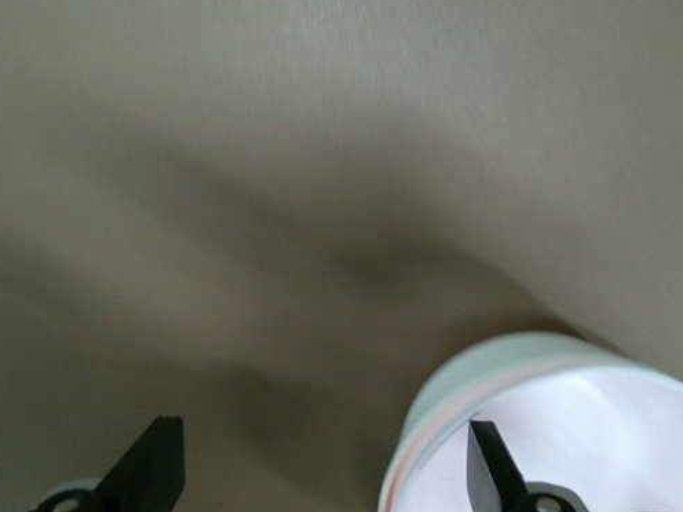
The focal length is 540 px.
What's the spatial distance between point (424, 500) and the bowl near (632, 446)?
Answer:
3.2 inches.
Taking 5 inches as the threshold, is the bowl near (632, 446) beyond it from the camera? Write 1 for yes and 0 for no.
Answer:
1
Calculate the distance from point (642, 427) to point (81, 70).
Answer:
9.5 inches.
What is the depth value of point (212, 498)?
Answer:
9.1 inches.
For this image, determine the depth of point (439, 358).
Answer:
8.2 inches.
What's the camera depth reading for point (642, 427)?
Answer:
7.7 inches.
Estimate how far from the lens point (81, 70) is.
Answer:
7.4 inches.
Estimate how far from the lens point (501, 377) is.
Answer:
7.2 inches.
